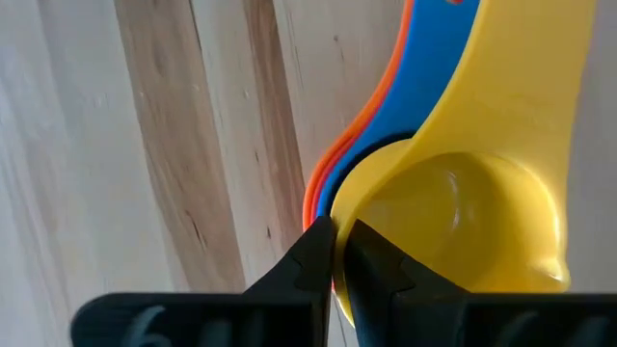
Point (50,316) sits 19 centimetres from the camera.
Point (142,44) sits 17 centimetres from the camera.
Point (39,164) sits 18 centimetres from the camera.
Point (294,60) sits 17 centimetres from the camera.
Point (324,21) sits 17 centimetres from the camera.
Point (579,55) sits 8 centimetres from the camera.
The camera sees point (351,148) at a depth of 12 centimetres.
